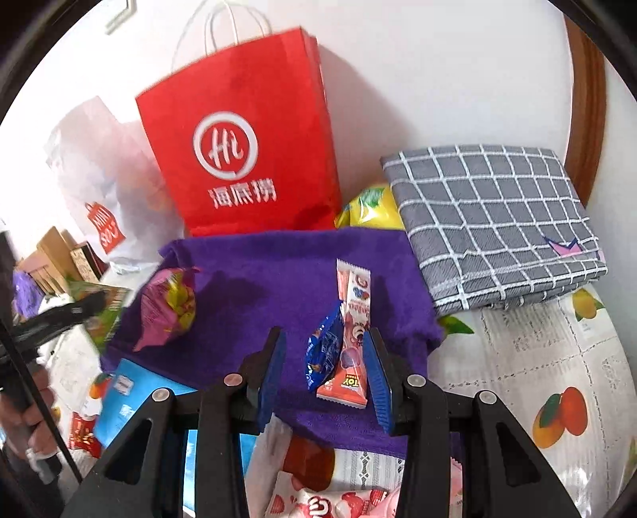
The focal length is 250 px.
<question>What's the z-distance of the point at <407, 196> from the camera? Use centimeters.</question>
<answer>26.4</answer>
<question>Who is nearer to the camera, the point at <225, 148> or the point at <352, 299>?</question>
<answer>point at <352, 299></answer>
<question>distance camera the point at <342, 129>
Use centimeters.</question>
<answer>31.1</answer>
